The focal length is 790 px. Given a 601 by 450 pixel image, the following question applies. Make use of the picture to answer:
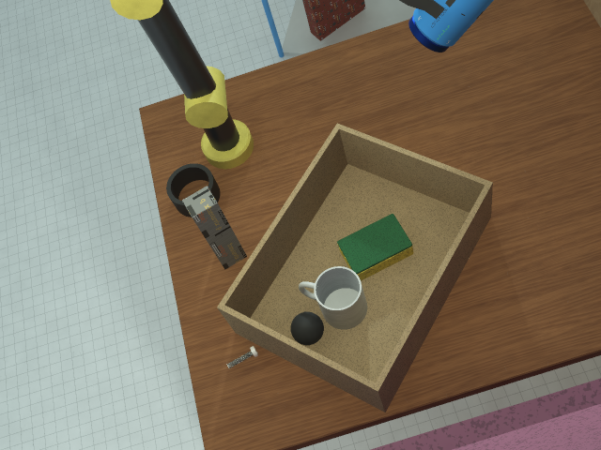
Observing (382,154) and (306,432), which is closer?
(306,432)

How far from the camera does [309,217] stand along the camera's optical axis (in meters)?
1.457

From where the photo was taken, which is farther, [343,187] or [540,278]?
[343,187]

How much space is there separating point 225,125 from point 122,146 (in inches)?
48.32

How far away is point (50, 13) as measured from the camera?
299.8 centimetres

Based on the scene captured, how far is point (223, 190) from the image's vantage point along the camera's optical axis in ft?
5.068

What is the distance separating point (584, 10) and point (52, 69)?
194.3 cm

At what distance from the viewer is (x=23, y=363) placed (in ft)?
7.576

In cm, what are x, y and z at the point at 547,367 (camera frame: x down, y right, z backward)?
(23.1, 39.9, -127.3)

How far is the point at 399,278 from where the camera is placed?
1384mm

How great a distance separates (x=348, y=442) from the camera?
6.647 ft

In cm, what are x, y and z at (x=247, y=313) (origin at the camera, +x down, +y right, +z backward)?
(15.5, -9.3, -138.4)

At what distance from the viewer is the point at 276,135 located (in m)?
1.585

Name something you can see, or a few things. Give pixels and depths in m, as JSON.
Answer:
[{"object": "mug", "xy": [338, 295], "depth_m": 1.386}, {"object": "jar", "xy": [446, 22], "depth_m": 1.280}]

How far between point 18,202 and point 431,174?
167.8 cm

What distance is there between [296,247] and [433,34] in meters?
0.448

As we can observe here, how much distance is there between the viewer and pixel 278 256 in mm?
1403

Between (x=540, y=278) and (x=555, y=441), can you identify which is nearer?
(x=555, y=441)
